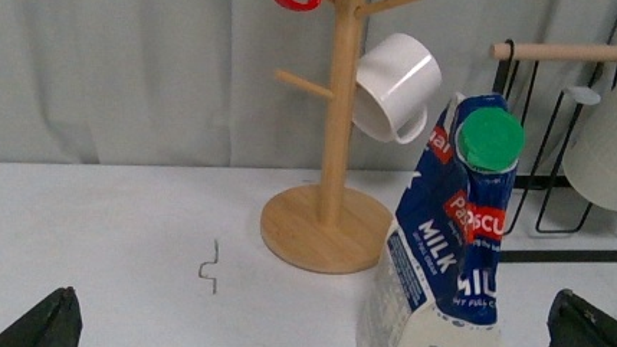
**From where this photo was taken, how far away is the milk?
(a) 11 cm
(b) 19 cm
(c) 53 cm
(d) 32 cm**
d

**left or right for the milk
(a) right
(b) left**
a

